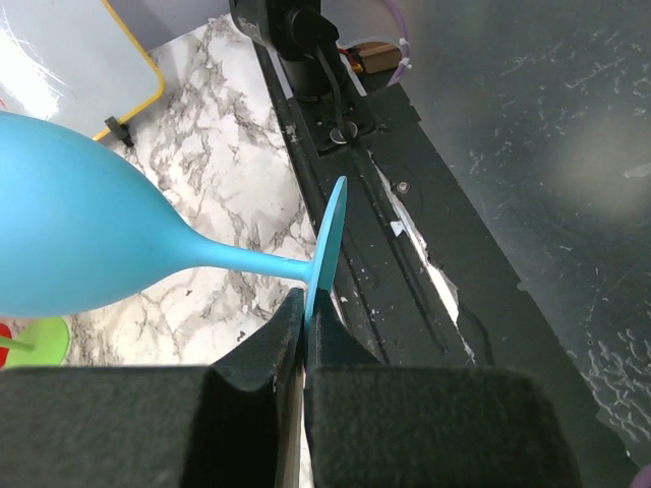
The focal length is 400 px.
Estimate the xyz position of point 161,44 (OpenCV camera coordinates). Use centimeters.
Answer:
(-28.4, -34.7, 66.8)

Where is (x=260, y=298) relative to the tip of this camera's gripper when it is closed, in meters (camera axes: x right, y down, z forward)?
(-0.057, 0.028, 0.226)

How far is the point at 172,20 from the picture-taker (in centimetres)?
64.6

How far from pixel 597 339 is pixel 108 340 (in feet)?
1.42

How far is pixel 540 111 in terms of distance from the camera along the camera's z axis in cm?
38.6

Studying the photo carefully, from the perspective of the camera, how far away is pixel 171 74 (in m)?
0.58

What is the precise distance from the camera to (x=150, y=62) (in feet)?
1.69

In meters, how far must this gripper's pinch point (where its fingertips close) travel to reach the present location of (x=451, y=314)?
0.20

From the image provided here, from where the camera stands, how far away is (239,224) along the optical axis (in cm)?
42.2

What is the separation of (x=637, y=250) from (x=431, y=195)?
167mm

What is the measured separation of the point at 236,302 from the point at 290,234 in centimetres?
8.5

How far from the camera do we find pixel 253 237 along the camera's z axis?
410mm

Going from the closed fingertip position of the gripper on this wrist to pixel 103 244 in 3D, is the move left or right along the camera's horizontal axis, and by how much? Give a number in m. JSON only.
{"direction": "left", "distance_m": 0.070}

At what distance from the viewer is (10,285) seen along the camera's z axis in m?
0.13

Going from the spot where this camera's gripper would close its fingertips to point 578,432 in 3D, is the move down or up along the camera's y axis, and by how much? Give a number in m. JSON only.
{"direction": "down", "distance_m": 0.104}

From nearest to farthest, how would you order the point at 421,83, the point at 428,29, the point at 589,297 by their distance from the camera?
the point at 589,297, the point at 421,83, the point at 428,29

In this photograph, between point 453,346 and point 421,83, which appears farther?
point 421,83

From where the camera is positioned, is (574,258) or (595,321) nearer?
(595,321)

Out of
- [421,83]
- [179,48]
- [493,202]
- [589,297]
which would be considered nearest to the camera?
[589,297]

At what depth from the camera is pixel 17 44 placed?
0.47 meters

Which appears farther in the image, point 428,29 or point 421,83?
point 428,29

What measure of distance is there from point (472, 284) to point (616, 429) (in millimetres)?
133

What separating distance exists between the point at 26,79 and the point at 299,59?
1.154 ft

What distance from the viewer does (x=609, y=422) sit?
0.26 meters

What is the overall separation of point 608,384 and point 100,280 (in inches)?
12.40

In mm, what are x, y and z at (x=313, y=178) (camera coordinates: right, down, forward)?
(-16, -75, 427)

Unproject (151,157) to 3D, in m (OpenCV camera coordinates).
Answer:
(-0.229, -0.118, 0.511)
